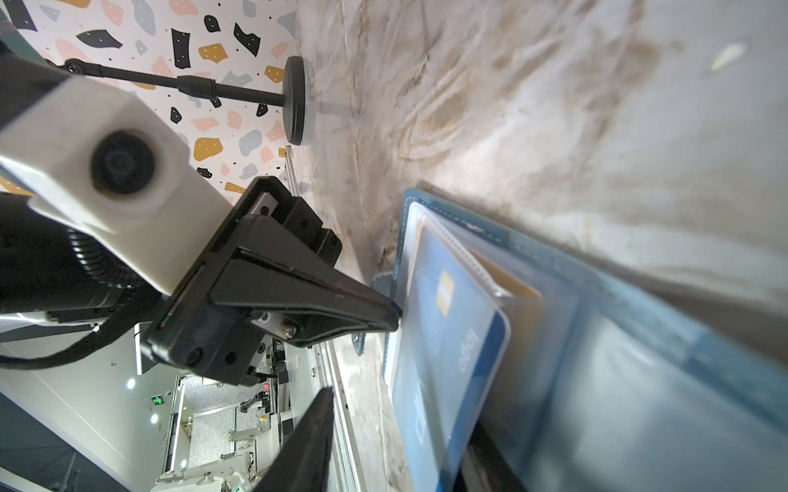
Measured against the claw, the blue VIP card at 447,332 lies right.
